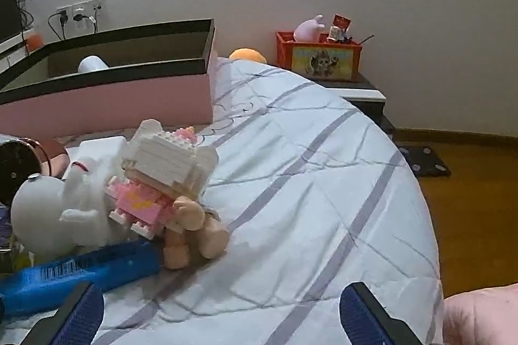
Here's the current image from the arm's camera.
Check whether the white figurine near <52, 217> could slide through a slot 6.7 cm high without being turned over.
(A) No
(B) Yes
(B) Yes
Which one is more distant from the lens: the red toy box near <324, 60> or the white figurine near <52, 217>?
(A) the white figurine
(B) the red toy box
(B) the red toy box
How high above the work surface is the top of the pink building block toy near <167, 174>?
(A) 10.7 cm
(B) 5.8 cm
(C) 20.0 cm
(B) 5.8 cm
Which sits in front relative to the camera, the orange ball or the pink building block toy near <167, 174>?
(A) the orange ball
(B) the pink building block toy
(B) the pink building block toy
